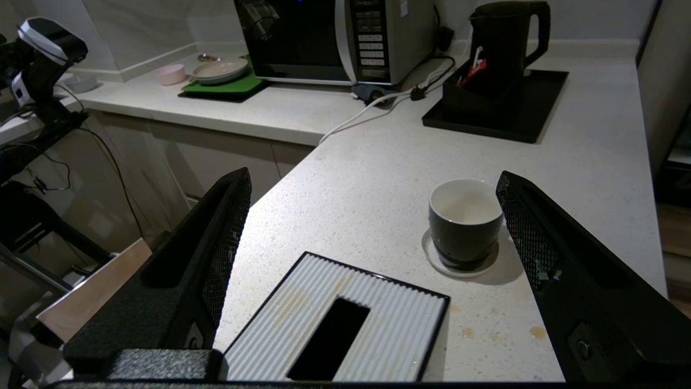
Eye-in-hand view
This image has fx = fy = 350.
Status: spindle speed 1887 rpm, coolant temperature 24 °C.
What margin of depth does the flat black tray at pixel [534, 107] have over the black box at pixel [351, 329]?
Depth difference is 523mm.
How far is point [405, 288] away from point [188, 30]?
About 1809mm apart.
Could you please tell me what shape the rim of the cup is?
Round
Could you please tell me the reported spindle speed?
The reported spindle speed is 1887 rpm.
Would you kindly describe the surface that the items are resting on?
They are resting on a pale, speckled countertop.
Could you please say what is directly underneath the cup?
The cup is sitting on a saucer.
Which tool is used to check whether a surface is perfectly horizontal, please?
A spirit level
